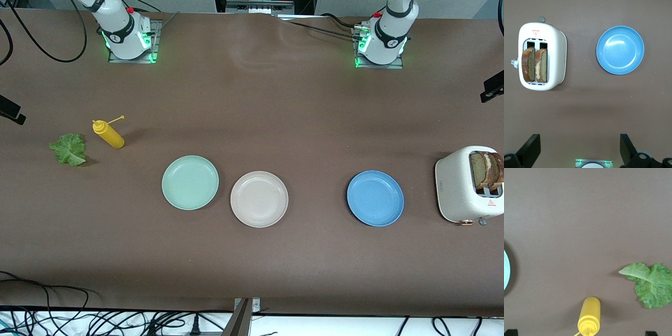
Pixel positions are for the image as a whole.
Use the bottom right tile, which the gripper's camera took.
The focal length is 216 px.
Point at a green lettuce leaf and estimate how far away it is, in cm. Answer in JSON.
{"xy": [655, 285], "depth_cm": 55.9}
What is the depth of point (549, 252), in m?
0.579
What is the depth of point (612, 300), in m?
0.591
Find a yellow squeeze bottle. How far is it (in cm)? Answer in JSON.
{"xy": [590, 316], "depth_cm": 45.5}
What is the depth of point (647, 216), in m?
0.555
